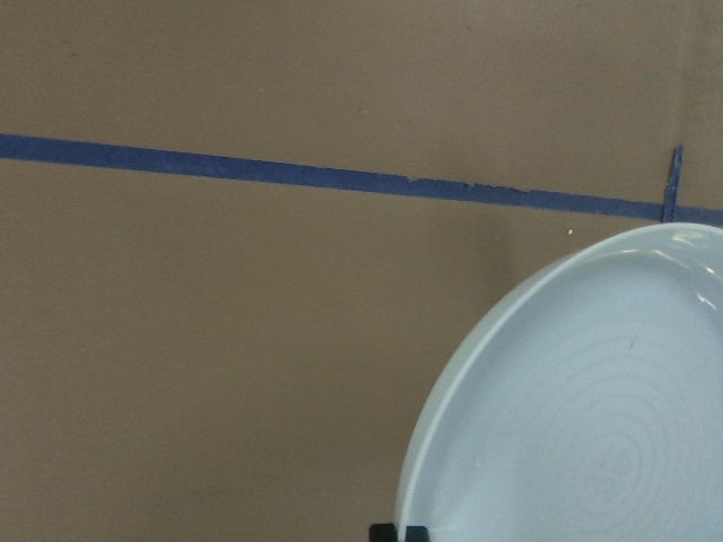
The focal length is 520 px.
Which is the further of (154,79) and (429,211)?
(429,211)

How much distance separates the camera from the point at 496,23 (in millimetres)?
260

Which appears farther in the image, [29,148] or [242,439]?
[242,439]

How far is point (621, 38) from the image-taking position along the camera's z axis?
282 mm

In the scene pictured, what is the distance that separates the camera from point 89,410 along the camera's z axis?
0.748 feet

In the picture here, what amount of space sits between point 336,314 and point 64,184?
0.13 meters

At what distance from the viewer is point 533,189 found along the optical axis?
277 mm

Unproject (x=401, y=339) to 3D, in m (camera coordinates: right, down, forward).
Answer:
(0.024, 0.023, 0.266)

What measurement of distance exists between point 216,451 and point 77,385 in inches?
2.74

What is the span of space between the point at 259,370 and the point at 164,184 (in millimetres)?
95

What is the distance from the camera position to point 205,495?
0.809ft

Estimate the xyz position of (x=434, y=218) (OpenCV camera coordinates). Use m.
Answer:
(0.040, -0.039, 0.263)

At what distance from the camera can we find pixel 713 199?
314 mm

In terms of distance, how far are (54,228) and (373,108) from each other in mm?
153

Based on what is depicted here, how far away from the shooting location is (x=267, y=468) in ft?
0.83

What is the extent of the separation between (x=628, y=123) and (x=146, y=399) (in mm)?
296

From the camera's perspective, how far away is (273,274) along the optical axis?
244 millimetres

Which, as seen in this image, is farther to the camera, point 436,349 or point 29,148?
point 436,349

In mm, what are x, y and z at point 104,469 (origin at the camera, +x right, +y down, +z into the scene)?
(-114, 80, 232)

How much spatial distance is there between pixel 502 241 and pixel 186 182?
0.528 ft

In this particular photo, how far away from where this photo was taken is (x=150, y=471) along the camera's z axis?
0.782ft
